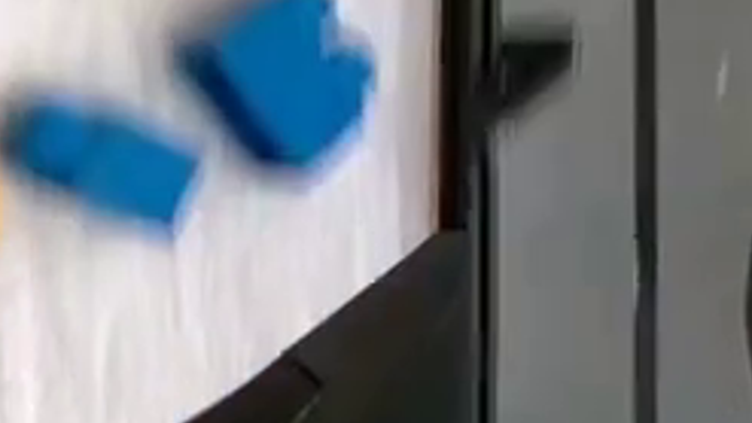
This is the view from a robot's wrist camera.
[request] If the left and right halves of the photo were swapped, would the two-stud blue block @ (77, 144) end up in the right half?
[reply] yes
[request] To drag a cursor across this photo from the blue one-stud block @ (281, 71) to the two-stud blue block @ (77, 144), which way would you move the mouse, left or right?
[reply] left
